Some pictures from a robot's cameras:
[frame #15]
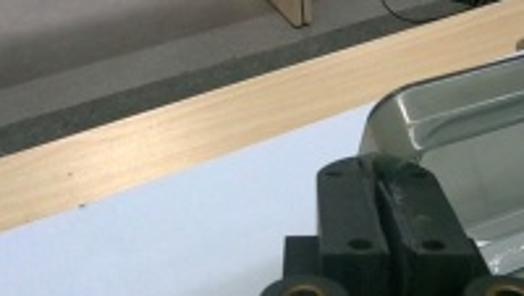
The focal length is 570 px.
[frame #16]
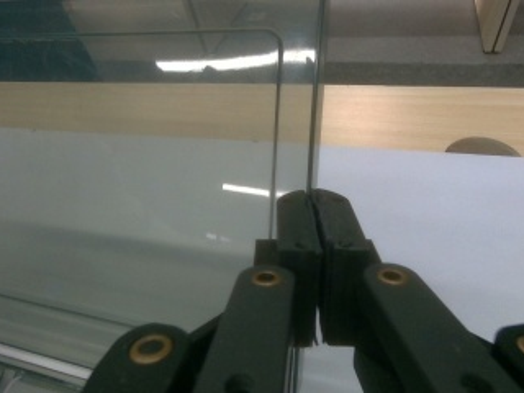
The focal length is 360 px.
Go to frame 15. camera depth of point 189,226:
29.5 centimetres
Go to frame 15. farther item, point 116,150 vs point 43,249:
Point 116,150
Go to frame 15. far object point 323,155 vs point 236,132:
Point 236,132
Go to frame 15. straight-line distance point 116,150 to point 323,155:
14.4 centimetres
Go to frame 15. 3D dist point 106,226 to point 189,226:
4.4 centimetres
